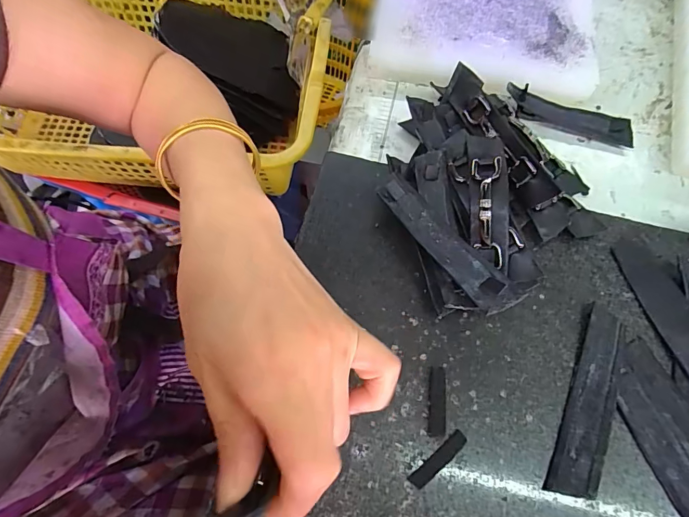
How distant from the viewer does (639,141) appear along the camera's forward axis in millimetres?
349

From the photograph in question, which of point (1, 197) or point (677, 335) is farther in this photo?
point (677, 335)

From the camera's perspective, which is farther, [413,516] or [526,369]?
[526,369]

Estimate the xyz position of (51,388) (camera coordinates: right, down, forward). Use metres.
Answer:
(-0.211, 0.094, 0.289)

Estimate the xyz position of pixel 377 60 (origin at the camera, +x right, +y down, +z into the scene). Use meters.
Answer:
(0.030, -0.182, 0.369)

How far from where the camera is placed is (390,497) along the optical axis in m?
0.23

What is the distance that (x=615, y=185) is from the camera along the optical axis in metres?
0.33

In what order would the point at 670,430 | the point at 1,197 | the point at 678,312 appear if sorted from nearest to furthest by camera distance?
the point at 1,197 < the point at 670,430 < the point at 678,312

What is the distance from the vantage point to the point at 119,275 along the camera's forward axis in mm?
315

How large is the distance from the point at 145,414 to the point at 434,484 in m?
0.26

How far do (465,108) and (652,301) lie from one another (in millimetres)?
188

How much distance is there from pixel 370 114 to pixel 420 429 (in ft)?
0.84

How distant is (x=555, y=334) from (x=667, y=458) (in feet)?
0.29

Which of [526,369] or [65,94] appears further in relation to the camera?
[526,369]

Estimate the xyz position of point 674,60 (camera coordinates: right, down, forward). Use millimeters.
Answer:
(315, -190, 384)

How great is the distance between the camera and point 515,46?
0.35 m

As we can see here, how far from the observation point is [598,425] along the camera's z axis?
23.4cm

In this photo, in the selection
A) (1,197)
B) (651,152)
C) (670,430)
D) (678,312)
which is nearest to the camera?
(1,197)

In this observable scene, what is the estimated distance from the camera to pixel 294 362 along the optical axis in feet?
0.46

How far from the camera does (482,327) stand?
262 mm

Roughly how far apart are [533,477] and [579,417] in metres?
0.04

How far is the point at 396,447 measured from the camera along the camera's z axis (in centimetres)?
23.6

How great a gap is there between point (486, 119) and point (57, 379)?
368mm
